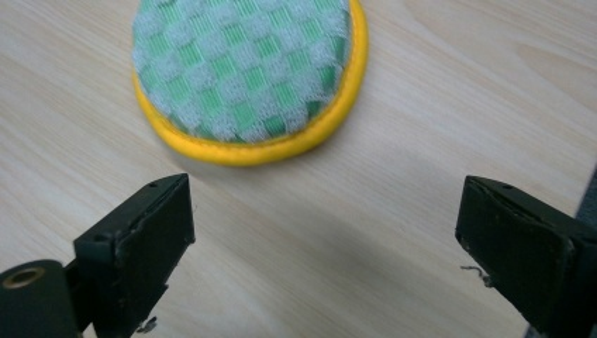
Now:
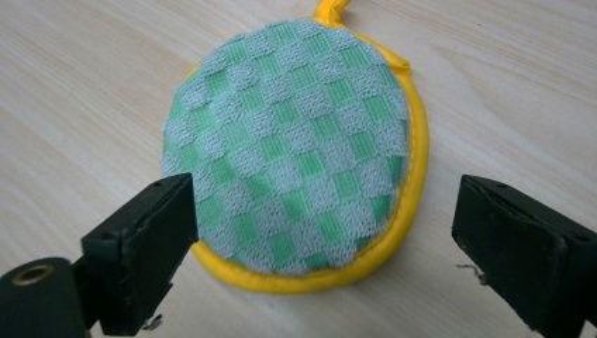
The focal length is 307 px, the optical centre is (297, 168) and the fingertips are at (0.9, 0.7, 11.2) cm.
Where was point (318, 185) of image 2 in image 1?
[274, 62]
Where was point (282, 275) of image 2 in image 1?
[245, 140]
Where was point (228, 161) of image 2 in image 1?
[195, 47]
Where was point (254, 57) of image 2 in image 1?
out of view
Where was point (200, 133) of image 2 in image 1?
[168, 24]
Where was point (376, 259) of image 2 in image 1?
[324, 129]
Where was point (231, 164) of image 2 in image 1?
[197, 49]
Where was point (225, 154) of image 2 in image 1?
[192, 41]
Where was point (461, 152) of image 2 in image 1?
[395, 55]
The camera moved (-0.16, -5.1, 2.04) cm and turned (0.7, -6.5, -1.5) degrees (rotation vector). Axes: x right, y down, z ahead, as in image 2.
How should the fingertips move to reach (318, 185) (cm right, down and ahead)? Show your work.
Match in image 1: (274, 62)
Lens distortion: small
Without the rotation = (274, 62) rotated by (-0.7, 6.5, 1.5) degrees = (312, 66)
Disparity in y = 66 − 185 = -119 px
Pixels from centre = 66 − 168 = -102 px
Depth = (focal length × move down − pixels from centre × move ahead) / disparity = (307 × (-5.1) − (-102) × 2.04) / (-119) = (-1565.7 − (-208.08)) / (-119) = -1357.62 / (-119) = 11.4 cm
Right of the camera = (x − centre x) × depth / focal length = (318 − 297) × 11.4 / 307 = 0.8 cm
Down from the camera = (y − centre y) × depth / focal length = (185 − 168) × 11.4 / 307 = 0.6 cm
From the fingertips = (right, down, depth) − fingertips = (0.8, 0.6, 11.4) − (0.9, 0.7, 11.2) = (-0.1, -0.1, 0.2) cm
Between the fingers? yes
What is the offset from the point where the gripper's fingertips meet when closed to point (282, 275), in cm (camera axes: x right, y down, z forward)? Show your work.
Match in image 1: (245, 140)
Lens distortion: small
Without the rotation = (245, 140) rotated by (-0.7, 6.5, 1.5) degrees = (281, 143)
Disparity in y = 143 − 275 = -132 px
Pixels from centre = 143 − 168 = -25 px
Depth = (focal length × move down − pixels from centre × move ahead) / disparity = (307 × (-5.1) − (-25) × 2.04) / (-132) = (-1565.7 − (-51)) / (-132) = -1514.7 / (-132) = 11.5 cm
Right of the camera = (x − centre x) × depth / focal length = (282 − 297) × 11.5 / 307 = -0.6 cm
Down from the camera = (y − centre y) × depth / focal length = (275 − 168) × 11.5 / 307 = 4.0 cm
From the fingertips = (right, down, depth) − fingertips = (-0.6, 4.0, 11.5) − (0.9, 0.7, 11.2) = (-1.5, 3.3, 0.3) cm
Between the fingers? no
